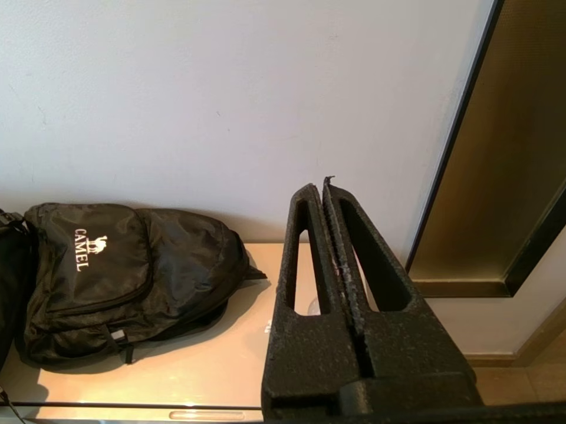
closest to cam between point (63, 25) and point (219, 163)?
point (63, 25)
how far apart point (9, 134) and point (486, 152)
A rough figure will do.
89 cm
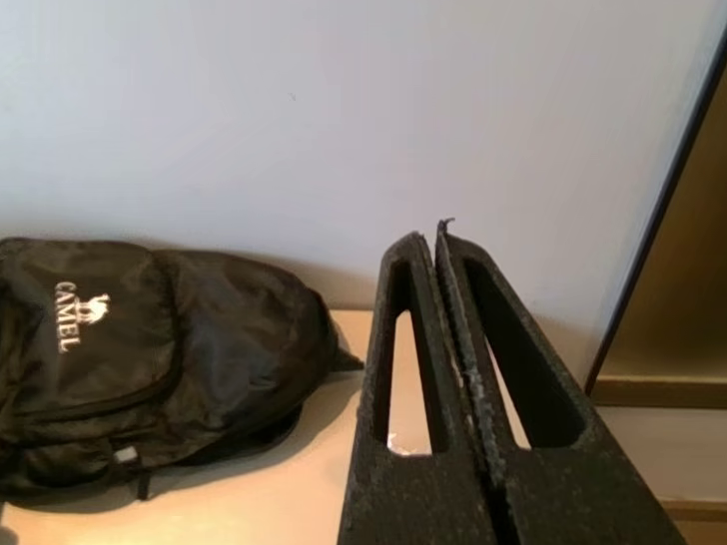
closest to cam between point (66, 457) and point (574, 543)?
point (574, 543)
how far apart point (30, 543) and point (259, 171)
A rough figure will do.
48 cm
